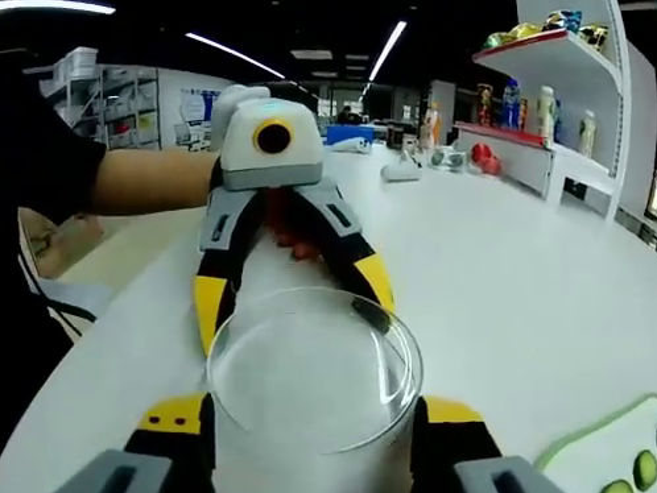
Estimate the distance between the camera and pixel [114, 182]. Measure in centimeters. Digits only.
28.2
Who's farther from the camera here, pixel [387, 386] or pixel [472, 212]?
pixel [472, 212]
Work out how far pixel [417, 381] is from the camera's viewpoint. Measure in centimeters. Digits only.
12.1
depth from camera for pixel [363, 245]
Measure in centimeters. Digits only.
19.0
Is pixel [210, 45] in front of pixel [205, 288], as seen from the camera?
No.
distance from pixel [210, 45] to pixel [387, 386] (centimeters)? Digits only.
613.7
